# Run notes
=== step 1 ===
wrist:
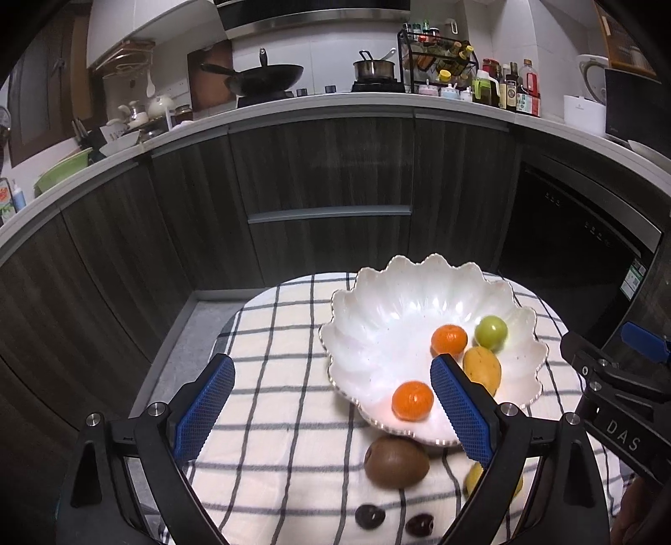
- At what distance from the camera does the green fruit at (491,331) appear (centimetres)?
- 28.5 cm.
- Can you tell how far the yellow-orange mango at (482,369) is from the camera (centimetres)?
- The yellow-orange mango at (482,369) sits about 25.1 cm away.
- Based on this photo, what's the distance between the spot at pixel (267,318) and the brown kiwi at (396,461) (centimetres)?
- It comes to 29.1 cm.
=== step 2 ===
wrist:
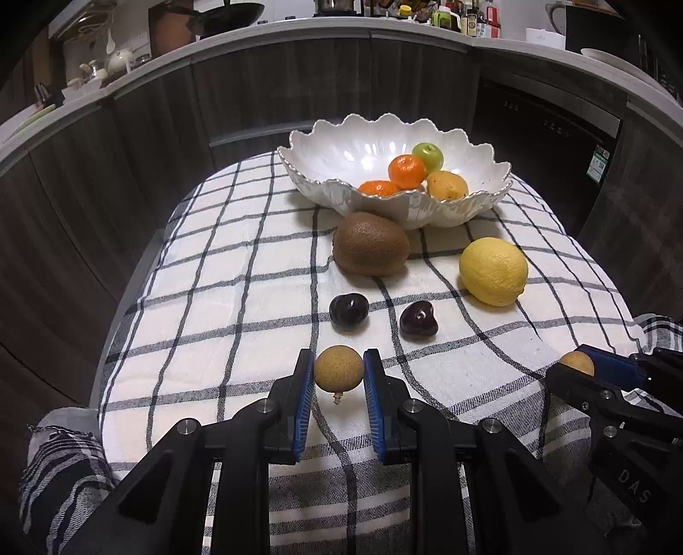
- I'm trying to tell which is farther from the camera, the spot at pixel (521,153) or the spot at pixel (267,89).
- That's the spot at pixel (267,89).
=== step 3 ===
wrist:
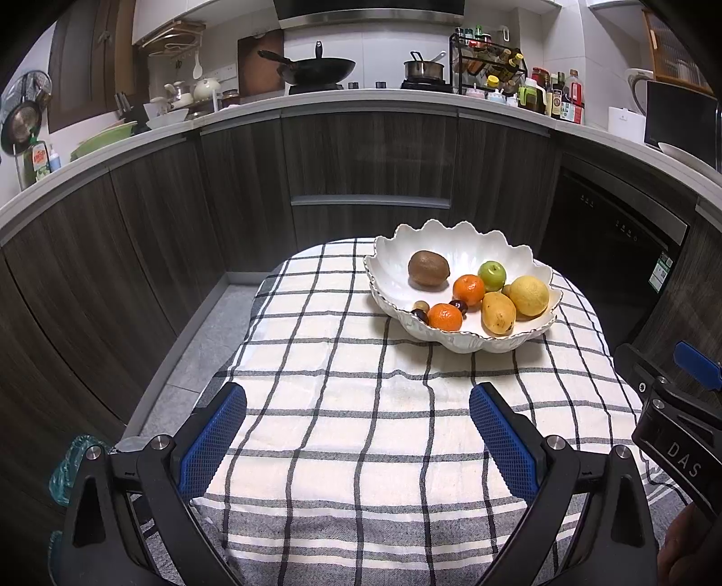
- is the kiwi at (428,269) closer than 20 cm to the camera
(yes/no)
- no
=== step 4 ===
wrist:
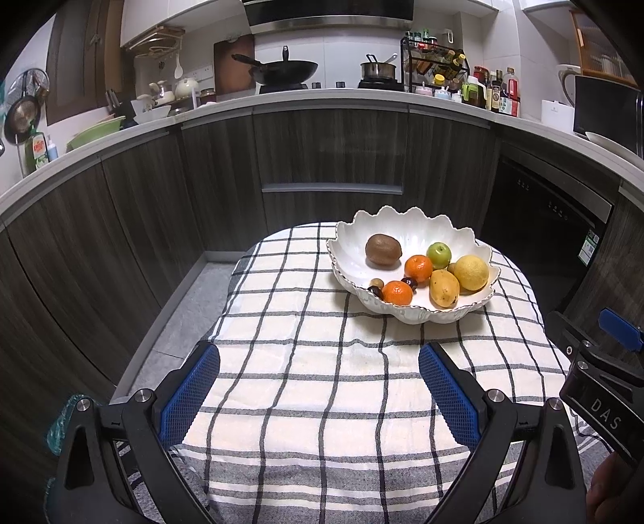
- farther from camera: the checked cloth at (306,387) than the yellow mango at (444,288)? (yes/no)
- no
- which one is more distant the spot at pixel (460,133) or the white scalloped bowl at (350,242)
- The spot at pixel (460,133) sits farther back.
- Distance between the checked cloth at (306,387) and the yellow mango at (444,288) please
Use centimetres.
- Straight line: 23.4 cm.
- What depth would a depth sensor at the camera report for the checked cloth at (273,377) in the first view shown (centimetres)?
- Roughly 31.7 cm.
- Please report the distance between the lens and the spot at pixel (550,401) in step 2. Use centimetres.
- It's roughly 13.6 cm from the lens.
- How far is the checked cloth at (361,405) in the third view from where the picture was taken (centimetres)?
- Its depth is about 27.7 cm.
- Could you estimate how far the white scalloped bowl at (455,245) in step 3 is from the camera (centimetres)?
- Roughly 46.5 cm from the viewpoint.
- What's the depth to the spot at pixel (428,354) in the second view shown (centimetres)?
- It's roughly 17.5 cm from the lens.
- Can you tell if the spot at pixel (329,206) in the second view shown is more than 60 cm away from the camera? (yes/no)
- no
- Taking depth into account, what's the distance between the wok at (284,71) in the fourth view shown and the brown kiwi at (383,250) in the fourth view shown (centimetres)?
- I'd say 96.9 cm.
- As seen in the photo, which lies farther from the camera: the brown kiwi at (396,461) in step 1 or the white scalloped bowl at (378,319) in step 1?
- That would be the white scalloped bowl.
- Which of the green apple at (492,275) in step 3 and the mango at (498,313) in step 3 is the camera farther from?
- The green apple is further away.
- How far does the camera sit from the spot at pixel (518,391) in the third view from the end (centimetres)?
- Close to 14.7 cm.
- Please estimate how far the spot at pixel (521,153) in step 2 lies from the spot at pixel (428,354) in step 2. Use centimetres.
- It comes to 77.2 cm.
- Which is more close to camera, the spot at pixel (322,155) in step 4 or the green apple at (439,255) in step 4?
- It's the green apple at (439,255) in step 4.
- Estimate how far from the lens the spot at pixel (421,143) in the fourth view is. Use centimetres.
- Looks like 79.1 cm.
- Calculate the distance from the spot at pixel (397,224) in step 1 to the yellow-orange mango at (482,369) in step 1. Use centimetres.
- Approximately 70.4 cm.
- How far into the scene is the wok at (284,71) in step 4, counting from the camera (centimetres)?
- It's 80.4 cm away.
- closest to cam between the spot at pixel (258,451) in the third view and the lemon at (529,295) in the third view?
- The spot at pixel (258,451) in the third view sits closer.
